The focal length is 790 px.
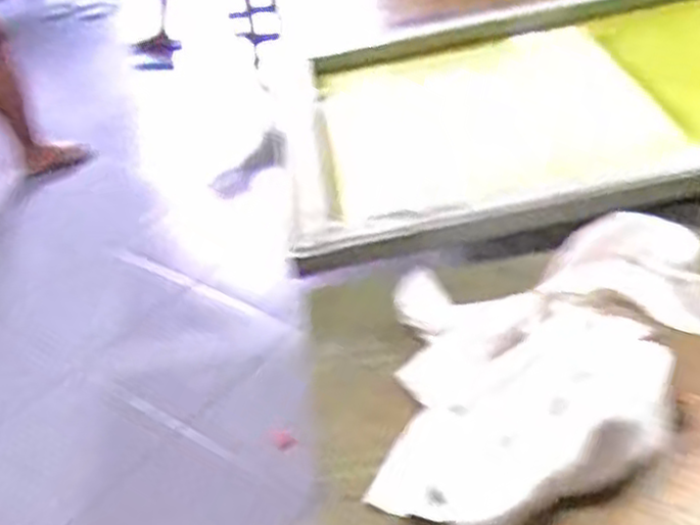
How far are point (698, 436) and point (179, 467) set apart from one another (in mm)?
1368

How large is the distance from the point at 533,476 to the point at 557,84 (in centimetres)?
52.1

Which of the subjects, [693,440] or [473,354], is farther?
[473,354]

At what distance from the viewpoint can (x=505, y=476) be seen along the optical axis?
0.445 m

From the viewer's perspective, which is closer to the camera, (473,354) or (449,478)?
(449,478)

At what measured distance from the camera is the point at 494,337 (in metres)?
0.515

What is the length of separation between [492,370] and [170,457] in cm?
132.9

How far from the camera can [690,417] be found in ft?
1.570

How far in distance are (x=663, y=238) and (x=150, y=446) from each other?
141.6 cm

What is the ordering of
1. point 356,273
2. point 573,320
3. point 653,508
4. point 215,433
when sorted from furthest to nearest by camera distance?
1. point 215,433
2. point 356,273
3. point 573,320
4. point 653,508

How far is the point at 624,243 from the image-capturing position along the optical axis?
518 millimetres

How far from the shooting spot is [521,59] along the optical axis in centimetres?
85.7

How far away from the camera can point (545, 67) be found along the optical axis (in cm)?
84.6

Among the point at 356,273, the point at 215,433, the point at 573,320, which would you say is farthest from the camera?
the point at 215,433

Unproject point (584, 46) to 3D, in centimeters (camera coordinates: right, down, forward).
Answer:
(25.8, -23.8, 86.1)

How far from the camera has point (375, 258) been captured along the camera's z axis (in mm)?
634

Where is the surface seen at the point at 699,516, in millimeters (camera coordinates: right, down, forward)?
(195, 142, 423)

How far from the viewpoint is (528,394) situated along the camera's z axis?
1.540ft

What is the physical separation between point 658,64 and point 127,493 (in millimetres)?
1302

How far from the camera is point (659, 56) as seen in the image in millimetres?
893

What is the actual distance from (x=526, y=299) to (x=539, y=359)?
2.49 inches

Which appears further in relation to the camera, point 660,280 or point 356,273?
point 356,273

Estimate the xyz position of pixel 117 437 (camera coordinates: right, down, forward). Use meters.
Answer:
(-0.500, 0.379, 1.728)
